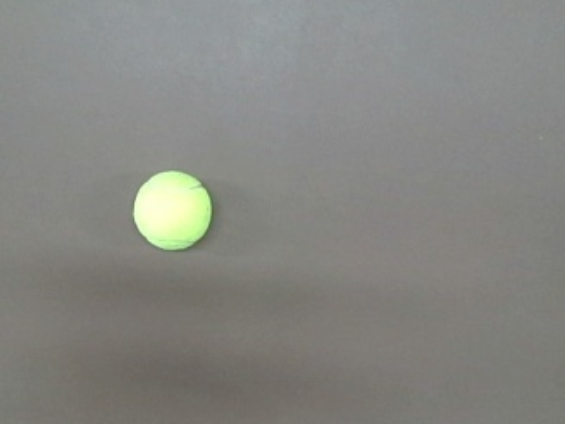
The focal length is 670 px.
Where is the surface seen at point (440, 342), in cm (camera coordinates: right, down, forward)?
(14.6, 12.2, 62.7)

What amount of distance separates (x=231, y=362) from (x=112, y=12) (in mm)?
330

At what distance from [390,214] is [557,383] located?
0.23 metres

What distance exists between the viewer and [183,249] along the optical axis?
60.1cm

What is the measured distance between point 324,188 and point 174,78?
0.535 ft

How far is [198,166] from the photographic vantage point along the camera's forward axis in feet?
1.94

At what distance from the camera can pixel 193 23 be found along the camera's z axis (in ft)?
1.89

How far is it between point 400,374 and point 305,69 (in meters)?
0.29

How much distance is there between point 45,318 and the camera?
0.60 metres

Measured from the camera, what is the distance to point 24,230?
591 mm

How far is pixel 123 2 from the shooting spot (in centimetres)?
56.9

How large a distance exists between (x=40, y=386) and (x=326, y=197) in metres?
0.32

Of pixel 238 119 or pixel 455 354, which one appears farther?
pixel 455 354

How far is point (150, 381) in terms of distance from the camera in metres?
0.62

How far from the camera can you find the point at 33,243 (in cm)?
59.3

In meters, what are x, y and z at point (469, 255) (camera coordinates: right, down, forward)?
(0.169, 0.041, 0.617)

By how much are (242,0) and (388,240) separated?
24.5 cm

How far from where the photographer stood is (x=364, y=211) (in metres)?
0.61

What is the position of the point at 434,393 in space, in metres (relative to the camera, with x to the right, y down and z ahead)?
(0.144, 0.172, 0.633)
